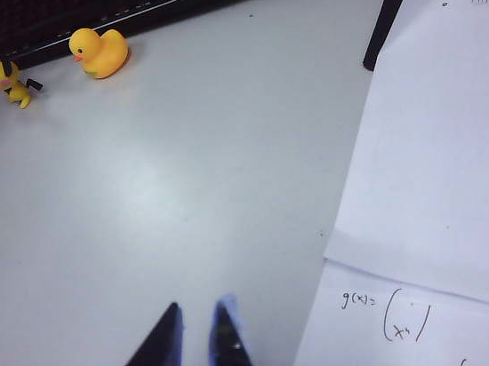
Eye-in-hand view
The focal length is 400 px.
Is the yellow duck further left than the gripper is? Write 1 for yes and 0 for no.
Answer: 1
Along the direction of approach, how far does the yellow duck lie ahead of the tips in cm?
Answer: Looks like 29.1 centimetres.
